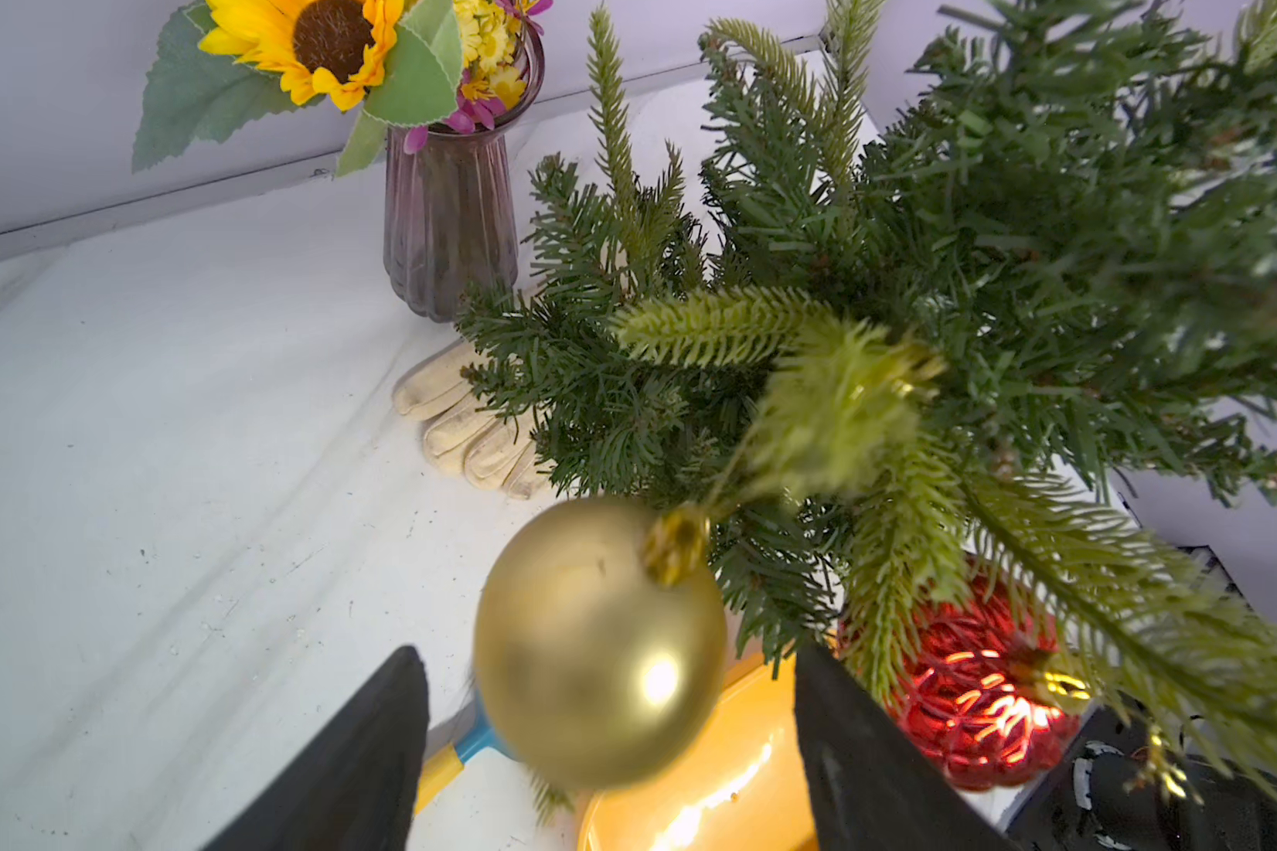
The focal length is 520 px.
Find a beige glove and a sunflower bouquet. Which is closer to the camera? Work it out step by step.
Beige glove: at (478, 447), depth ≈ 39.6 cm
Sunflower bouquet: at (339, 18), depth ≈ 20.8 cm
Comparison: 20.8 < 39.6
Closer to the camera: sunflower bouquet
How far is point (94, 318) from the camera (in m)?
0.364
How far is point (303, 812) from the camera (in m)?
0.061
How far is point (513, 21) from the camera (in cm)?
25.4
